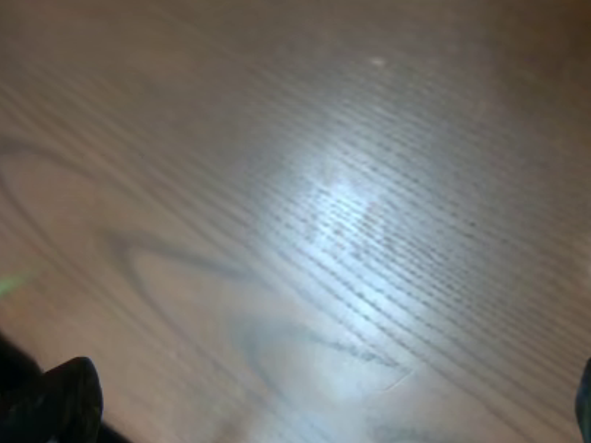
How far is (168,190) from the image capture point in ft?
0.863

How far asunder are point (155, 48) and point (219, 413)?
0.220 meters

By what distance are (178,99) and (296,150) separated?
0.068 meters

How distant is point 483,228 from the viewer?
193mm

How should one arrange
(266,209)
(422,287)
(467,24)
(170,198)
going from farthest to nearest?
(170,198)
(266,209)
(422,287)
(467,24)

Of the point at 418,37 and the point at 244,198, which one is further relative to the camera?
the point at 244,198

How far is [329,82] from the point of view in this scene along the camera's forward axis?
203 millimetres

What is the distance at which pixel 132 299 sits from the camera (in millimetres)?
308

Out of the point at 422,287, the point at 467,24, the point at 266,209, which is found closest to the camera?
the point at 467,24

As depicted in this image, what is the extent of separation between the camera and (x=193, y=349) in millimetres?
298

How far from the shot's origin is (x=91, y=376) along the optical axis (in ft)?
0.322

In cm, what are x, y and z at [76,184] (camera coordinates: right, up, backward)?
(-13.0, 2.2, -29.4)

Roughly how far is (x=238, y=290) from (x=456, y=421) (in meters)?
0.133

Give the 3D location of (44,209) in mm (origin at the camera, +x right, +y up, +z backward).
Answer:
(-160, 8, -316)

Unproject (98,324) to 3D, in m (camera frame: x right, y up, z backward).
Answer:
(-0.133, -0.070, -0.332)

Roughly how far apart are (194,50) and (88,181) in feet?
0.369

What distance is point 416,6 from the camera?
177mm

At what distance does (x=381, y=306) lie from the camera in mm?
228

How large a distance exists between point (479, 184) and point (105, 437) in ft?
1.109

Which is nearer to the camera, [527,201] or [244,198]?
[527,201]

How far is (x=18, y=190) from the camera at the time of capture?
0.321 metres

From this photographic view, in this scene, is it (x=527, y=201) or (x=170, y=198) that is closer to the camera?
(x=527, y=201)

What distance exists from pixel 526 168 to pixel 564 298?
58mm
